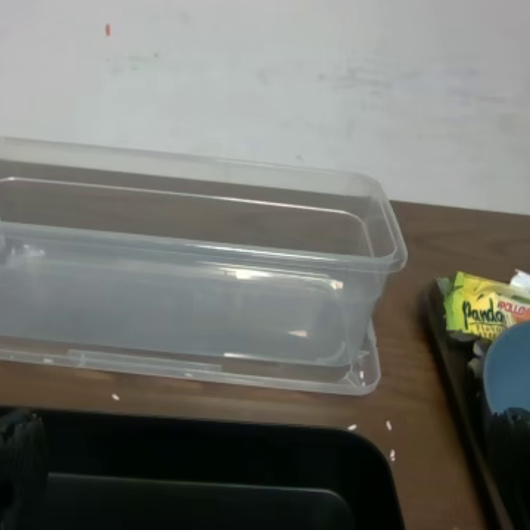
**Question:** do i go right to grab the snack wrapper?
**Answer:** yep

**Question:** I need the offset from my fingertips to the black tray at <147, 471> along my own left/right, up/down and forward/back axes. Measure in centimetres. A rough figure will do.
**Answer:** 6 to the left, 14 down, 11 forward

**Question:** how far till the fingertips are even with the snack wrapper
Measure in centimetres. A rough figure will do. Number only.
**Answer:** 23

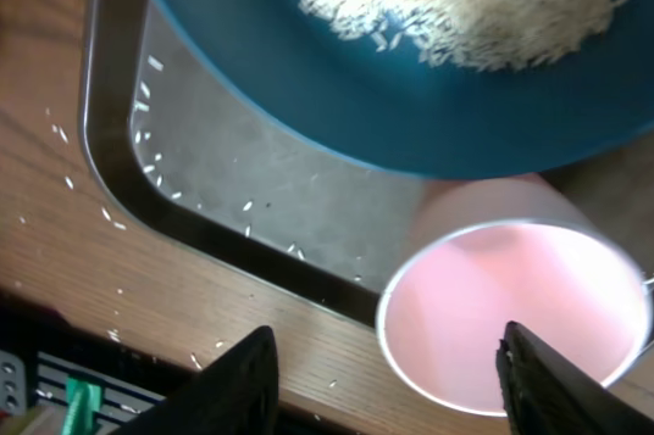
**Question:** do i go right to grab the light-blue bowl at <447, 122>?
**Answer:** yep

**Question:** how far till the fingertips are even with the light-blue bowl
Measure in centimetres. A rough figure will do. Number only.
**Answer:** 8

